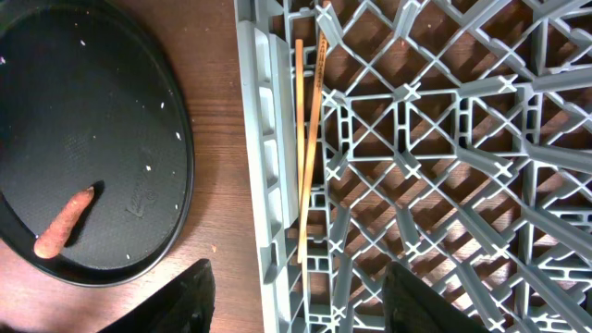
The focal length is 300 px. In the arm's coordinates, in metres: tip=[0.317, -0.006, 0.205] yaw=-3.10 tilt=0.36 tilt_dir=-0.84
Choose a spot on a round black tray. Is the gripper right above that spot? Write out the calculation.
Round black tray: pixel (95, 129)
Where the gripper would land: (344, 169)
Offset right in the image ≈ -0.302 m
Offset up in the image ≈ 0.036 m
Image right, in the arm's axes = (cos(yaw), sin(yaw)) = (cos(-3.10), sin(-3.10)) = (-0.999, -0.042)
Image up, in the arm's axes = (-sin(yaw), cos(yaw)) = (0.042, -0.999)
Move = offset right × image right + offset up × image up = -0.302 × (-0.999, -0.042) + 0.036 × (0.042, -0.999) = (0.303, -0.023) m
New position = tip + move = (0.317, -0.006) + (0.303, -0.023) = (0.620, -0.029) m
Length of the move = √(0.303² + (-0.023)²) = 0.304 m
Lined up (within 0.02 m)? 0.304 ≥ 0.02, so no
